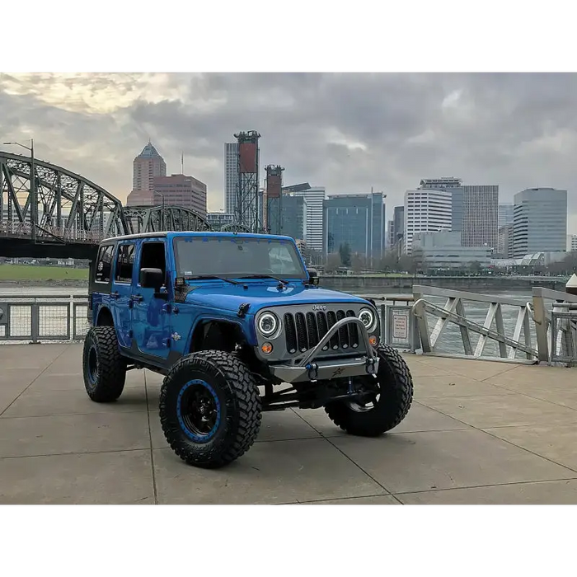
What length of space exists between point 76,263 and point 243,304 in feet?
215

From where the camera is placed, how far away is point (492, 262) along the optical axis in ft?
143

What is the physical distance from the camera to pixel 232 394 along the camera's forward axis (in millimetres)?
4508

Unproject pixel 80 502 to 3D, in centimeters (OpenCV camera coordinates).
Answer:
(-142, 146, 404)

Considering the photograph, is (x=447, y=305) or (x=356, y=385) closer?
(x=356, y=385)

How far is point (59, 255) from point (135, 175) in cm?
1549

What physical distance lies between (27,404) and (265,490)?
4.34 m

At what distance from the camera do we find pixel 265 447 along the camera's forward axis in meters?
5.51

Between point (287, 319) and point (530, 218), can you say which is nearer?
point (287, 319)

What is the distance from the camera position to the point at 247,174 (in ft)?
239

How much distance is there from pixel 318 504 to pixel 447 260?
41.3 meters

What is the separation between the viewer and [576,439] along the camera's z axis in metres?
5.79

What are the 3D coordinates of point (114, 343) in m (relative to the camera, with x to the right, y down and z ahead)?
(-2.08, 0.66, 7.05)

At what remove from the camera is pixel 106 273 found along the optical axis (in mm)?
7395

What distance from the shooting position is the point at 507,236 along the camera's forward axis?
2484 inches

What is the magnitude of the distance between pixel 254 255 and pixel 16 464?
2.96 meters

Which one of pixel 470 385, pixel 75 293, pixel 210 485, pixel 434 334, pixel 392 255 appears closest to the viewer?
pixel 210 485

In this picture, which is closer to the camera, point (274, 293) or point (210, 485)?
point (210, 485)

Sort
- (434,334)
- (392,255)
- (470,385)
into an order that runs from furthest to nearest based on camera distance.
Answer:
(392,255) → (434,334) → (470,385)

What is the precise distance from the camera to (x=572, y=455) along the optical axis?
17.3 feet

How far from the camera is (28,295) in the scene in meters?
13.5

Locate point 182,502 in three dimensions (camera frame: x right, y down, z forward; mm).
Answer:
(-729, 1472, 4059)

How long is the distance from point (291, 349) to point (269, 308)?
14.9 inches
